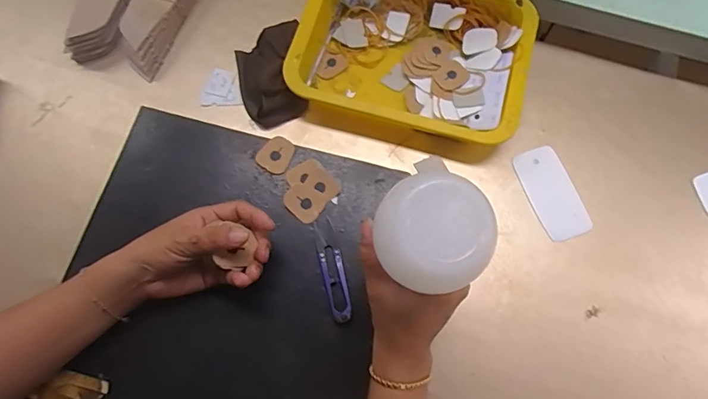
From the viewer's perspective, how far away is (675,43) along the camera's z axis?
1.819 feet

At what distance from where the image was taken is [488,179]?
20.18 inches

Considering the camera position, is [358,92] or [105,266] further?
[358,92]

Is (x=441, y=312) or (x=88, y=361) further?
(x=88, y=361)

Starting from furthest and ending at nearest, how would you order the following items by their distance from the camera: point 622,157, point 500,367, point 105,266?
point 622,157
point 500,367
point 105,266

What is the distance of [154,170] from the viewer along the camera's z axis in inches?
19.27

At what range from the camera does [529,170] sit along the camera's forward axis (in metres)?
0.520

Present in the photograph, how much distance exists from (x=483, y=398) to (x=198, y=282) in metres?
0.291

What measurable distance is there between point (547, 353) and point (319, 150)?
308mm

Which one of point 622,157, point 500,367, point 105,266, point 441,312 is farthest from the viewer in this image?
point 622,157

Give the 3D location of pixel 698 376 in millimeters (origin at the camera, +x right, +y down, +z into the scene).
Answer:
(333, 171, 454)

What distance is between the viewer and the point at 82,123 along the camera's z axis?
0.515 m

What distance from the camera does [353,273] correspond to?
1.500ft

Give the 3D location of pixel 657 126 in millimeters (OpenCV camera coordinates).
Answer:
(348, -83, 539)

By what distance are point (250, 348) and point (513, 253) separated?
0.908 ft

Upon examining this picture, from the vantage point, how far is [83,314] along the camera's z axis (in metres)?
0.399

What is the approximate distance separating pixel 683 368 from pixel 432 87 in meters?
0.380

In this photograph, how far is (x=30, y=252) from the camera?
0.466m

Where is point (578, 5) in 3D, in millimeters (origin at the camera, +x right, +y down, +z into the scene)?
(265, -229, 556)

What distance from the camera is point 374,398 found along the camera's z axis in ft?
1.261

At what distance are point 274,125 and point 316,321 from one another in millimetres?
221

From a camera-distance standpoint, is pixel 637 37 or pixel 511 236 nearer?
pixel 511 236

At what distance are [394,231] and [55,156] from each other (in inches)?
16.72
